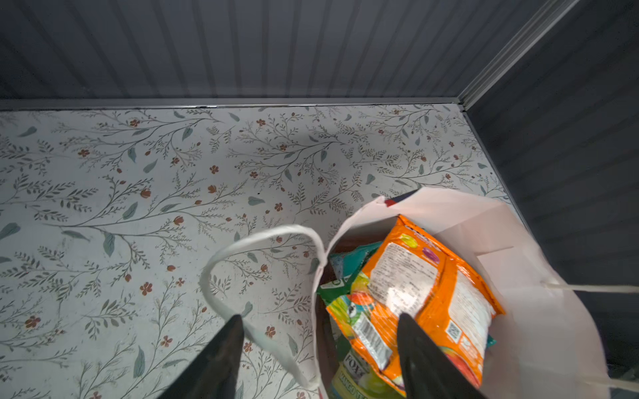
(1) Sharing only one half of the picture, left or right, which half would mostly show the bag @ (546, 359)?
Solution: right
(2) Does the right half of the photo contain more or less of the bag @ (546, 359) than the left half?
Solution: more
